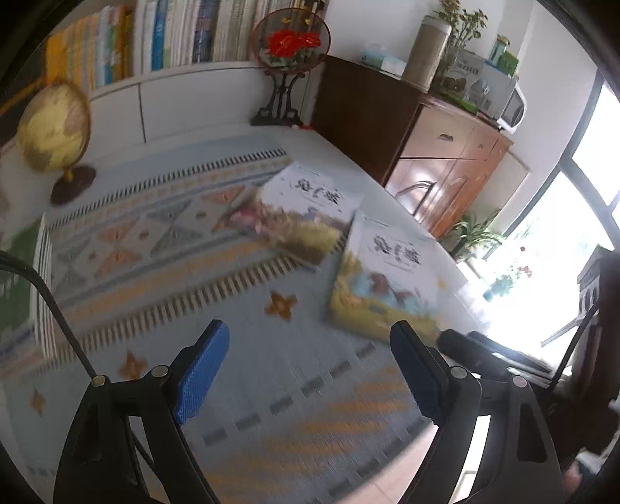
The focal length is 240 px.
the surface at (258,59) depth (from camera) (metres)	0.440
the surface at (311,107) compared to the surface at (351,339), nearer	surface at (351,339)
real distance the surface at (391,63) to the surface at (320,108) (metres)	0.277
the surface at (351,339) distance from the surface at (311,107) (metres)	0.713
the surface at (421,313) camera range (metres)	0.313
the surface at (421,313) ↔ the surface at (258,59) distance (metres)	0.668
